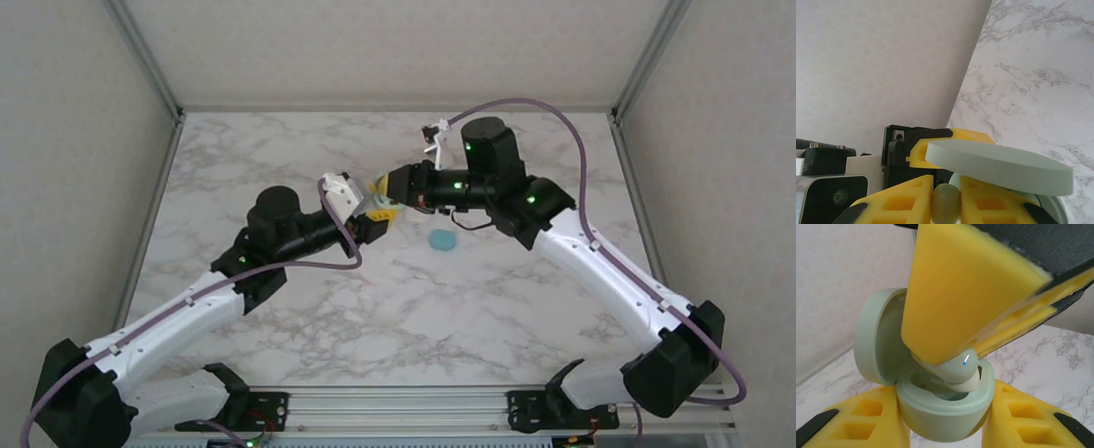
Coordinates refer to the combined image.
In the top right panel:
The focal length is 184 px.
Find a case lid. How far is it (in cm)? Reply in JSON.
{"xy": [1001, 165], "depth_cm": 5.7}
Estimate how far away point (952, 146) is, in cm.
7.4
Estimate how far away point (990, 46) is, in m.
0.597
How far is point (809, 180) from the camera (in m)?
0.092
